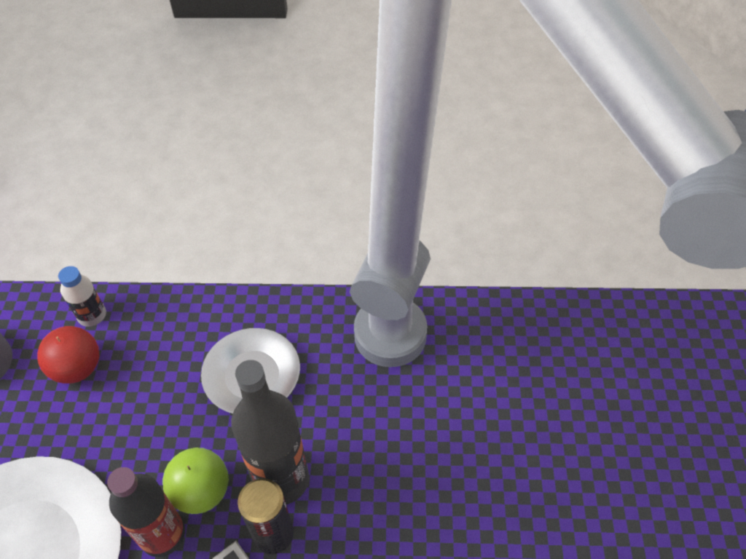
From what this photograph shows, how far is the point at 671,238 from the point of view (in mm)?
598

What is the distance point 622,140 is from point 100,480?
2.086m

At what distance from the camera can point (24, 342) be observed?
1190 mm

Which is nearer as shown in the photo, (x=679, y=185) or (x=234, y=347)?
(x=679, y=185)

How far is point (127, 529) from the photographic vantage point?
0.912m

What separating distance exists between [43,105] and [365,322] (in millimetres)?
2069

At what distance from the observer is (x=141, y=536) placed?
0.927 m

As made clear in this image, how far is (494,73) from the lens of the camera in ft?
9.178

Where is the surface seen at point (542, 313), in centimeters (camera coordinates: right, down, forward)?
(26.4, 5.3, 120.7)

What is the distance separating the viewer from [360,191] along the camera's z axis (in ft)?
8.127

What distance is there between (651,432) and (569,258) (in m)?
1.267

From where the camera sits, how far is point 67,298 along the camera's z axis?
114.5 centimetres

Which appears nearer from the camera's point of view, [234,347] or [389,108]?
[389,108]

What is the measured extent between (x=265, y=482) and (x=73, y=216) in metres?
1.778

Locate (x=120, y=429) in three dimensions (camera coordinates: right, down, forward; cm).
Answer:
(-36.0, 21.4, 110.4)

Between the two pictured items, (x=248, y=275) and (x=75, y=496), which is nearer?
(x=75, y=496)

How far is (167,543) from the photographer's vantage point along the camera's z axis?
0.973 meters

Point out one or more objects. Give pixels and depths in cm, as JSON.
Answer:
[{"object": "bottle", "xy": [145, 512], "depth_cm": 88.9}]
